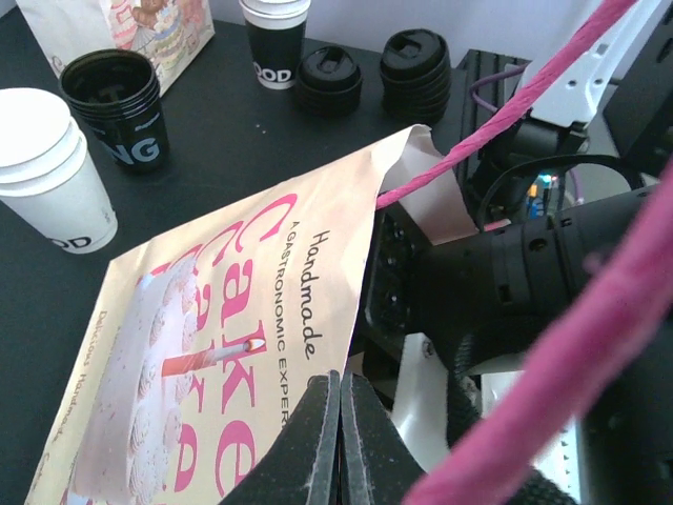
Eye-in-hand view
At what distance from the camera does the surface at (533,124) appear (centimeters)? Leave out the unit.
36.8
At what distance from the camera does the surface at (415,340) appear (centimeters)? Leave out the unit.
15.4
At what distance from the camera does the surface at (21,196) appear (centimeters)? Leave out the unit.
32.2
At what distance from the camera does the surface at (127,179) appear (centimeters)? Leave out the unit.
47.3
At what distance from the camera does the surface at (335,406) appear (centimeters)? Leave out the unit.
7.5
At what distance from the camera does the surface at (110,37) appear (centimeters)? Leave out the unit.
43.6
